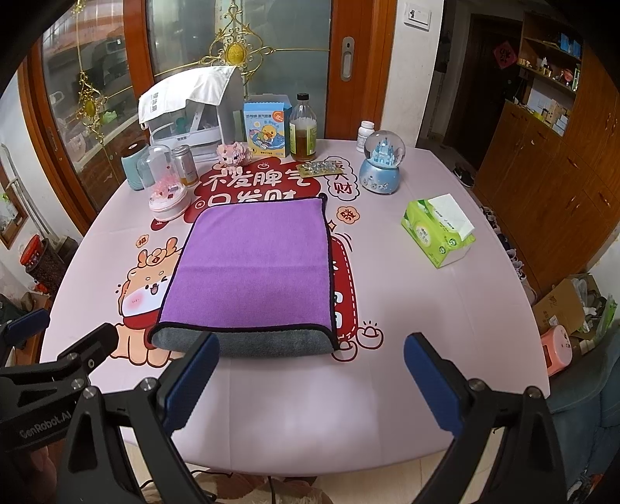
Pixel <257, 212> lies at roughly 19.3 in from the camera.
In camera coordinates, pixel <347, 118> has a depth of 27.7 in.
The actual distance between pixel <460, 165> and pixel <257, 212> is close to 111.3 in.
Out of pixel <483, 265> and pixel <321, 150>, closest to the camera is pixel <483, 265>.
In the real scene, pixel <244, 256> and pixel <347, 118> are separated by 24.6 in, point to point.
